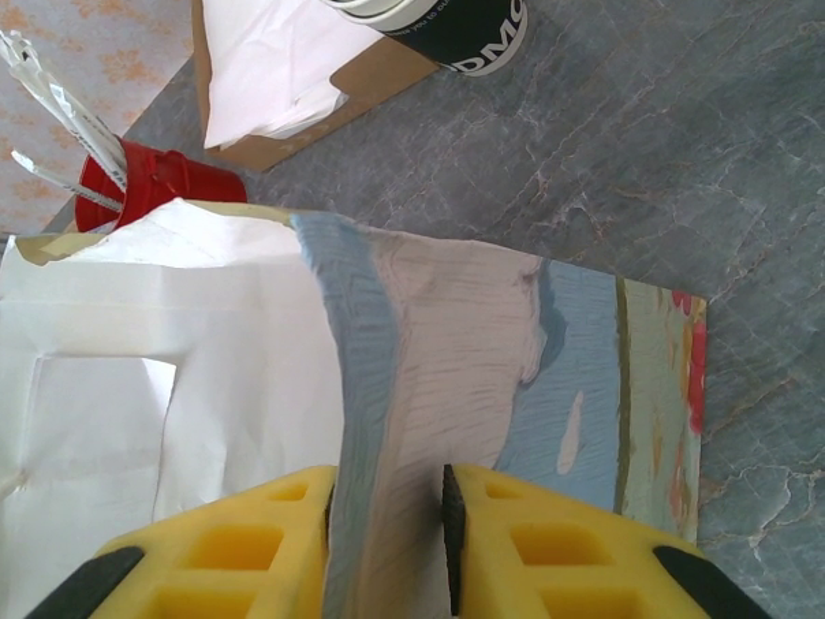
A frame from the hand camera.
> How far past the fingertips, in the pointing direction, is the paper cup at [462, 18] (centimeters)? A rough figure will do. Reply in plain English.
Along where the gripper points, the separation between its tips and the paper cup at [462, 18] is 26 cm.
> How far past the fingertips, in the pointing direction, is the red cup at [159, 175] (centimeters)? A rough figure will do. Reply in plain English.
Along where the gripper points, the separation between its tips and the red cup at [159, 175] is 36 cm.
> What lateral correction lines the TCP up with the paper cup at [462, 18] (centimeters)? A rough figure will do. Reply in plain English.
The TCP must translate sideways to align with the paper cup at [462, 18], by 4 cm to the right.
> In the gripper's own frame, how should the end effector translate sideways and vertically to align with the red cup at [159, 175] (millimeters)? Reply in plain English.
In the gripper's own frame, pointing the fingers straight at the red cup at [159, 175] calls for a shift of 193 mm to the left and 36 mm down.
